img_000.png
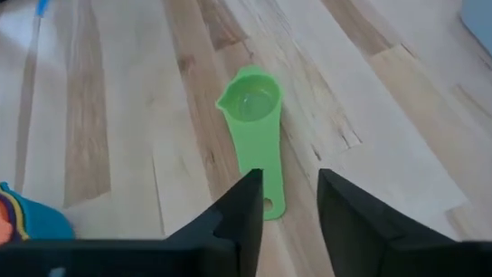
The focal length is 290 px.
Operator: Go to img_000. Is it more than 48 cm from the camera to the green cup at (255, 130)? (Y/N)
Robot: N
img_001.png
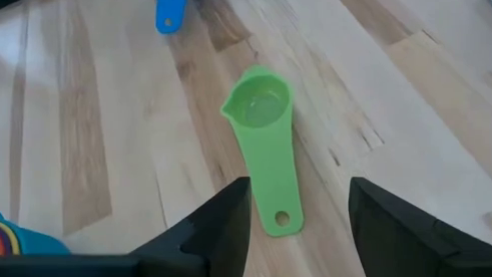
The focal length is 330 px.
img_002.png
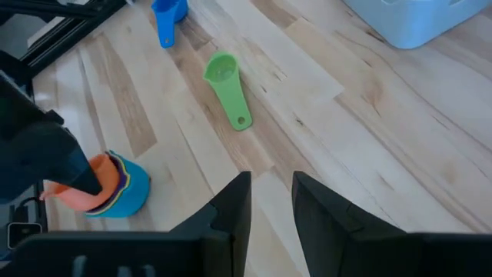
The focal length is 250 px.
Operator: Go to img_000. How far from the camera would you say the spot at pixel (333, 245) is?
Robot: 8.6 cm
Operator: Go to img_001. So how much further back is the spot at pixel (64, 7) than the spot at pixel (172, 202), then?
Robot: 18.7 cm
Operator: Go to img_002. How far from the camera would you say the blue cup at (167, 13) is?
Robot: 45.5 cm
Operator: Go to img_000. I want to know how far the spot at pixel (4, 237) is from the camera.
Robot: 19.5 cm
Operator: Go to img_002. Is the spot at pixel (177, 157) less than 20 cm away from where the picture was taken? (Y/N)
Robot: N
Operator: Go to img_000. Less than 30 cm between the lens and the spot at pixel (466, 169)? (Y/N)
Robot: Y
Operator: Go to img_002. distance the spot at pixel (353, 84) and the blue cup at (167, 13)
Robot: 35.3 cm
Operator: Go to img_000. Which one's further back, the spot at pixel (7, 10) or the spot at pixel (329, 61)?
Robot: the spot at pixel (7, 10)
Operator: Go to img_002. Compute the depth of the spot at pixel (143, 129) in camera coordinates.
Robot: 41.3 cm
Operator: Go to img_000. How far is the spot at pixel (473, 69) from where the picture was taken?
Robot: 23.9 cm
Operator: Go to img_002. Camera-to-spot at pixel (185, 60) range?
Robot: 44.3 cm
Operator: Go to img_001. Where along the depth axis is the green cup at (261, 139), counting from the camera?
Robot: 24.0 cm
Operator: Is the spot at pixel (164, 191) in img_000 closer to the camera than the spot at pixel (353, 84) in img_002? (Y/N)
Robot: Y
